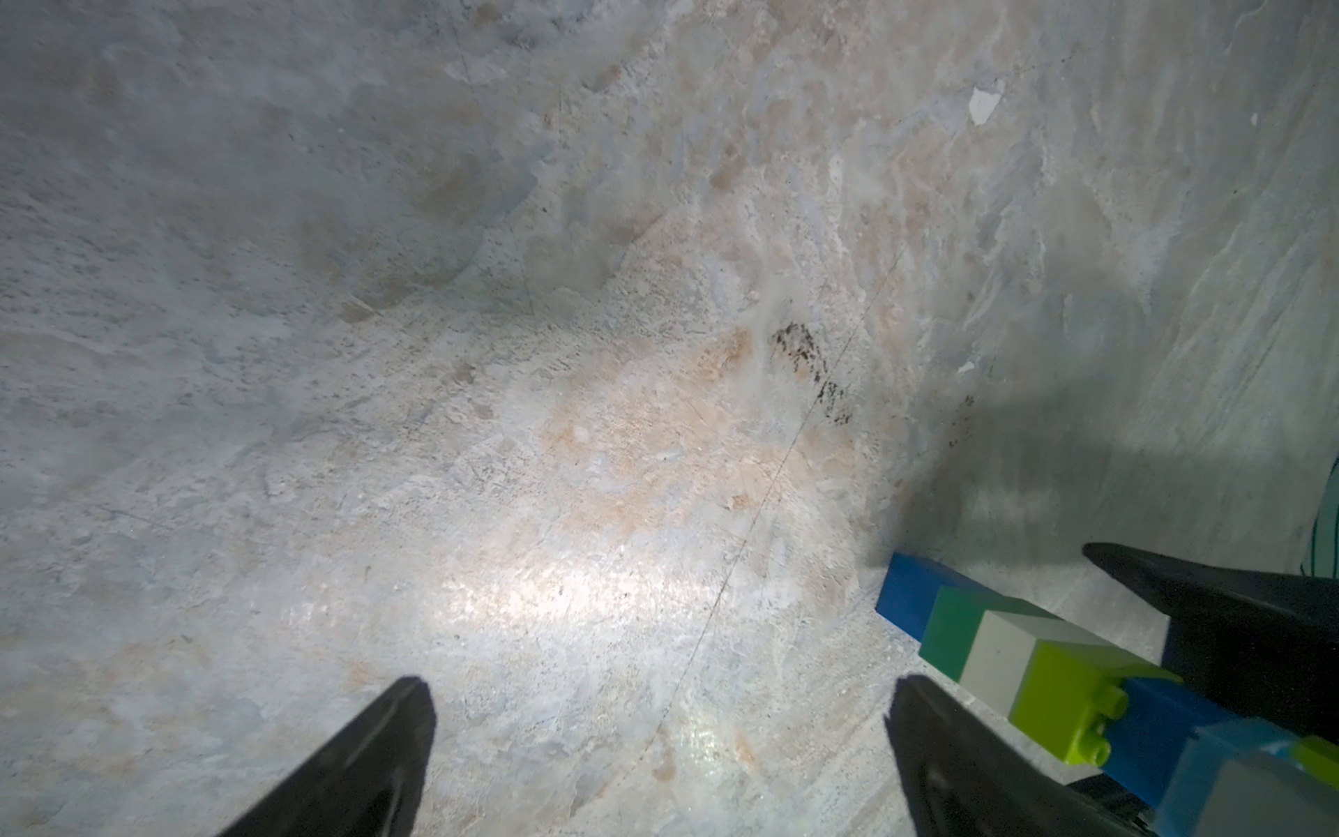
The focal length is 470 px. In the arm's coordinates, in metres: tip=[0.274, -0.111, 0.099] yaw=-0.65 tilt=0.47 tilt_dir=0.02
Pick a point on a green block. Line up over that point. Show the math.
Green block: at (959, 605)
Where the gripper would land: (573, 523)
Gap right in the picture ≈ 0.155 m
Gap up in the picture ≈ -0.040 m
Picture right, in the arm's axes = (cos(yaw), sin(yaw)) = (cos(-0.65), sin(-0.65)) = (0.796, -0.605)
Picture up, in the arm's axes = (-sin(yaw), cos(yaw)) = (0.605, 0.796)
Move = gap right × picture right + gap up × picture up = 0.155 × (0.796, -0.605) + (-0.040) × (0.605, 0.796) = (0.099, -0.126) m
Target = tip + move = (0.274, -0.111) + (0.099, -0.126) = (0.373, -0.237) m
Distance to move = √(0.099² + (-0.126)²) = 0.160 m
Lined up before the move (within 0.02 m)? 0.160 ≥ 0.02, so no
